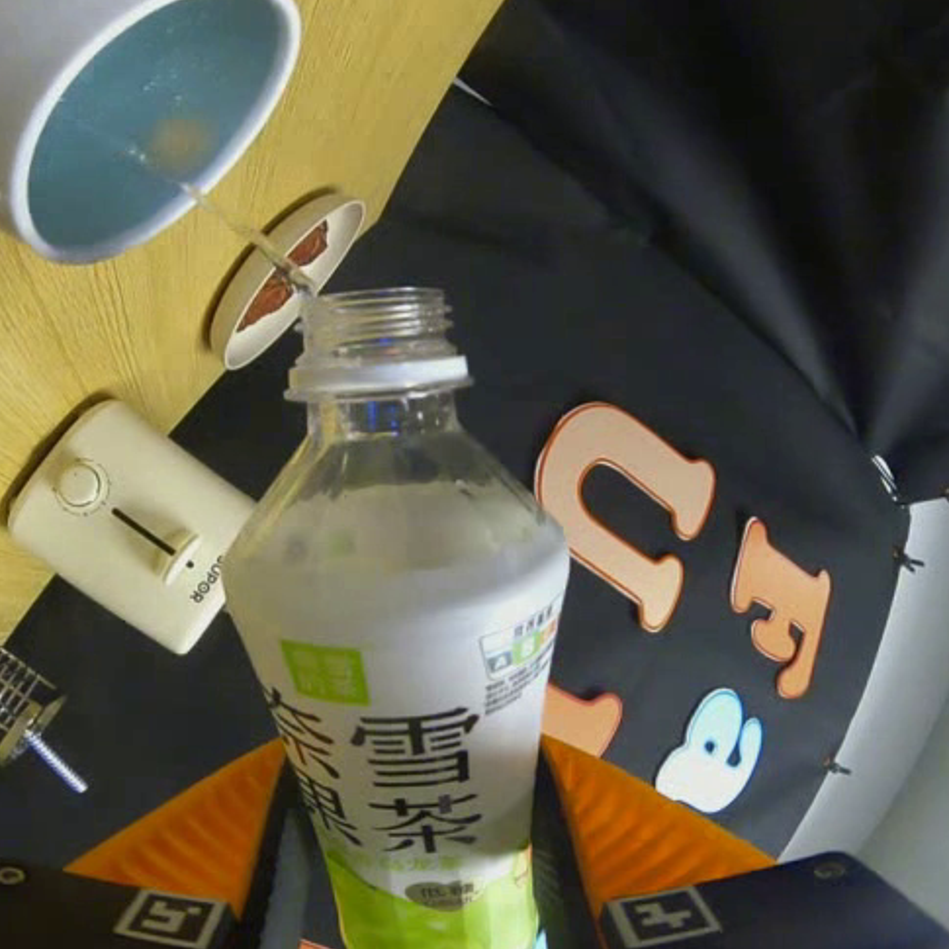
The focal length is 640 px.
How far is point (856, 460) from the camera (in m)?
1.148
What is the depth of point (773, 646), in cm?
92.9
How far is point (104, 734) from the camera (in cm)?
53.9
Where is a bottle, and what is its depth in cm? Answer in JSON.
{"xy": [394, 562], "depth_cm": 8.5}
